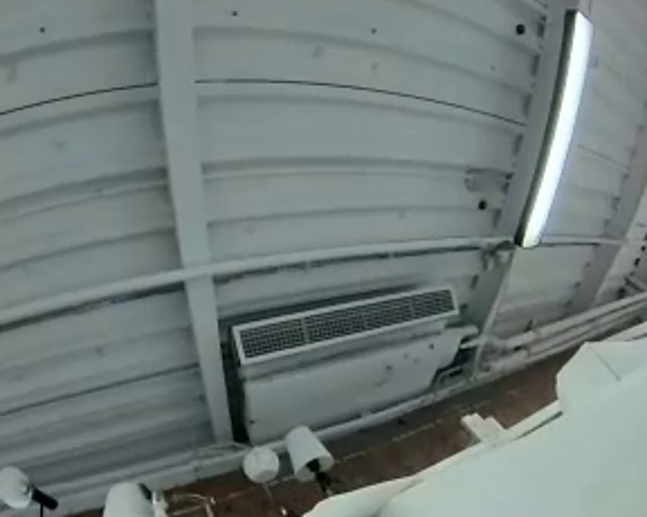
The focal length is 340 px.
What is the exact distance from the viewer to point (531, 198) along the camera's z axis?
1625 millimetres

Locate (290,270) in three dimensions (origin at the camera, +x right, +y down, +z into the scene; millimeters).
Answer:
(-153, 55, 1632)

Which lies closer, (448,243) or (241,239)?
(241,239)

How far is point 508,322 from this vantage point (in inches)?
112.06

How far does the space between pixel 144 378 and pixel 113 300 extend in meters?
0.462

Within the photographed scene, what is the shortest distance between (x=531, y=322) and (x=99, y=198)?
2800 millimetres

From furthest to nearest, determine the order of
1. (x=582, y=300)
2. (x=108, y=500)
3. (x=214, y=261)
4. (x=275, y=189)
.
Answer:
(x=582, y=300)
(x=275, y=189)
(x=214, y=261)
(x=108, y=500)

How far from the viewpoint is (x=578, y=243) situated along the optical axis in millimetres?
2837

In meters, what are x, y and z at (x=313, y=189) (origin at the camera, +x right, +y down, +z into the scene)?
(-0.041, -0.297, 1.522)

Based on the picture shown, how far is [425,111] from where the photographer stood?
5.312 ft

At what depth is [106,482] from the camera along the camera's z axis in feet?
4.013

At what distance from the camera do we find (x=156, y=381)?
1491 millimetres

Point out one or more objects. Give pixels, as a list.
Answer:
- ribbed metal ceiling (133, 70)

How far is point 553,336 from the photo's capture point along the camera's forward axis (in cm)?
254.4

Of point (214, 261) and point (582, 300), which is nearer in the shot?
point (214, 261)

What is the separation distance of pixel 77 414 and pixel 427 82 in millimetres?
2313

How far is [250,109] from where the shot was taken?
4.174ft

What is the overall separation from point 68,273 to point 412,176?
158.3 cm
